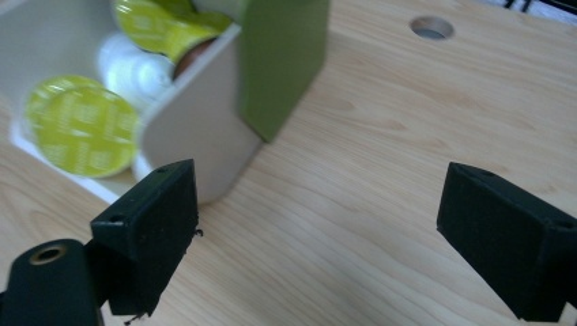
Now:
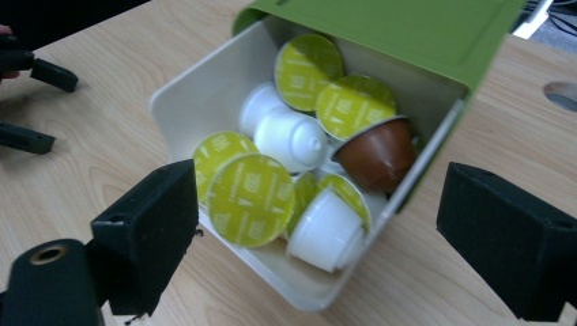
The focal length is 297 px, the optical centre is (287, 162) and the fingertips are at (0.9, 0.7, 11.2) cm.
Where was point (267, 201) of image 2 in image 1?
[108, 132]
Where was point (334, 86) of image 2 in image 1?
[181, 24]
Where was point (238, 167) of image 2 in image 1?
[67, 99]
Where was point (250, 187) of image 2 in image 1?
[84, 118]
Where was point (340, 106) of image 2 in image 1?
[187, 42]
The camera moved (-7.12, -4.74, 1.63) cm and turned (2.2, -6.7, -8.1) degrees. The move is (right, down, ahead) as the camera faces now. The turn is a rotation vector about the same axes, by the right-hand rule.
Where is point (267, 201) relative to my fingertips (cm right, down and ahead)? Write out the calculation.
In image 1: (108, 132)
Lens distortion: small
Corrected for the turn = (108, 132) rotated by (-2.2, 6.7, 8.1) degrees = (158, 124)
Shift in x = 158 - 267 = -109 px
Pixels from centre = 158 - 287 = -129 px
Depth = (focal length × move right - pixels from centre × move ahead) / shift = (297 × (-7.12) - (-129) × 1.63) / (-109) = (-2114.64 - (-210.27)) / (-109) = -1904.37 / (-109) = 17.5 cm
Right of the camera = (x - centre x) × depth / focal length = (267 - 287) × 17.5 / 297 = -1.2 cm
Down from the camera = (y - centre y) × depth / focal length = (201 - 162) × 17.5 / 297 = 2.3 cm
Offset = (right, down, depth) - fingertips = (-1.2, 2.3, 17.5) - (0.9, 0.7, 11.2) = (-2.1, 1.6, 6.3) cm
Between the fingers? no
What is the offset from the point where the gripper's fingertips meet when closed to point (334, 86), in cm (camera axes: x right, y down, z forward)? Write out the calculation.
In image 1: (181, 24)
Lens distortion: small
Corrected for the turn = (181, 24) rotated by (-2.2, 6.7, 8.1) degrees = (239, 31)
Shift in x = 239 - 334 = -95 px
Pixels from centre = 239 - 287 = -48 px
Depth = (focal length × move right - pixels from centre × move ahead) / shift = (297 × (-7.12) - (-48) × 1.63) / (-95) = (-2114.64 - (-78.24)) / (-95) = -2036.4 / (-95) = 21.4 cm
Right of the camera = (x - centre x) × depth / focal length = (334 - 287) × 21.4 / 297 = 3.4 cm
Down from the camera = (y - centre y) × depth / focal length = (86 - 162) × 21.4 / 297 = -5.5 cm
Offset = (right, down, depth) - fingertips = (3.4, -5.5, 21.4) - (0.9, 0.7, 11.2) = (2.5, -6.2, 10.2) cm
Between the fingers? no
